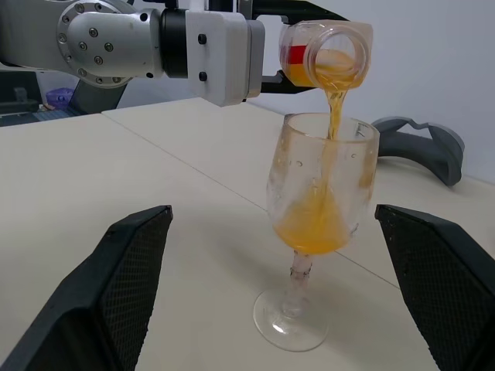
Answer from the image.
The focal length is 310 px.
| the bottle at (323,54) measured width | 5 cm |
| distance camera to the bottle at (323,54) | 16 cm |
